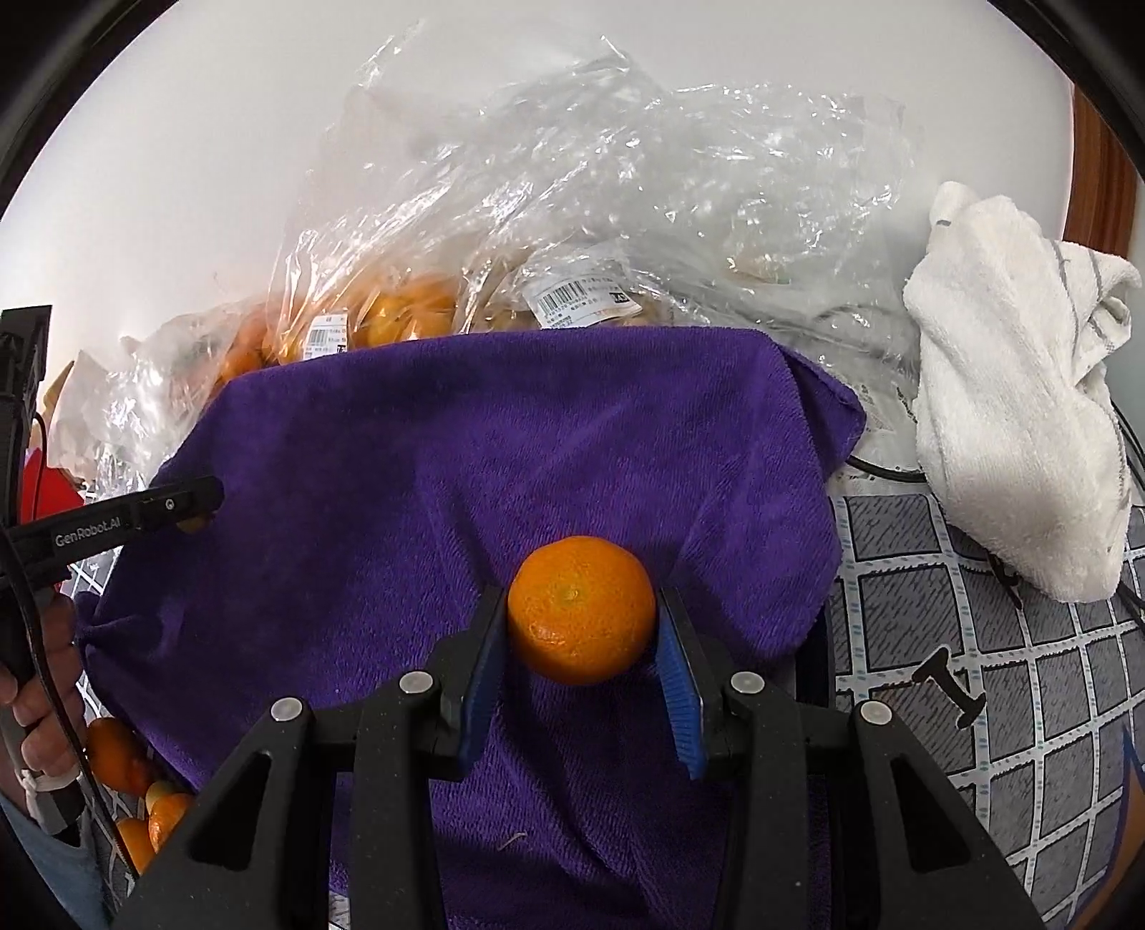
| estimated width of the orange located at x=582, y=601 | 3.8 centimetres. |
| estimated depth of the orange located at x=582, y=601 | 10.5 centimetres. |
